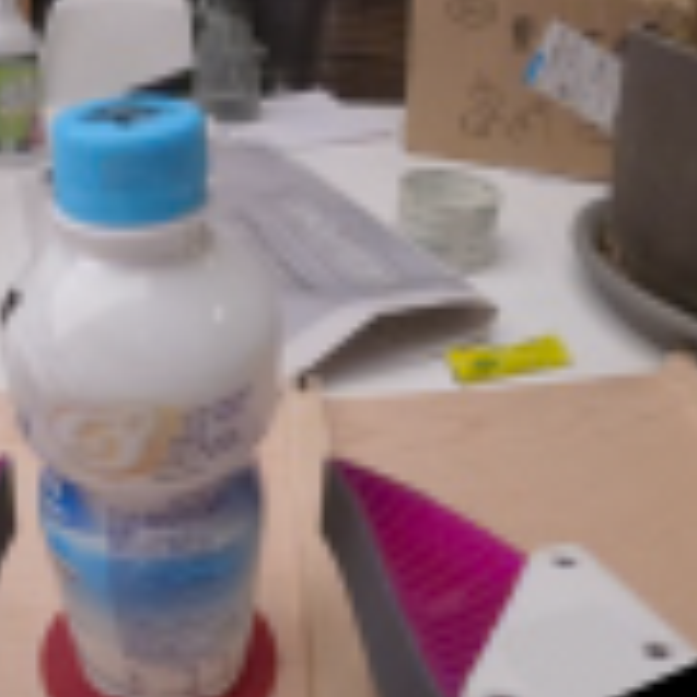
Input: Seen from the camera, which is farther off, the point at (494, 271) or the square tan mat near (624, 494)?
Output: the point at (494, 271)
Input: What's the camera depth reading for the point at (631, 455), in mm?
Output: about 362mm
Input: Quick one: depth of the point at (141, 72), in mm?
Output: about 1495mm
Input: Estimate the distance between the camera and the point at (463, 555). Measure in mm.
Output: about 121mm
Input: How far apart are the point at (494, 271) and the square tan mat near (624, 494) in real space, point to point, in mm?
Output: about 241mm
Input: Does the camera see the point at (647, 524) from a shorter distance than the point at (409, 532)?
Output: no
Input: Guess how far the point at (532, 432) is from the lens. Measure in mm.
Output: about 373mm
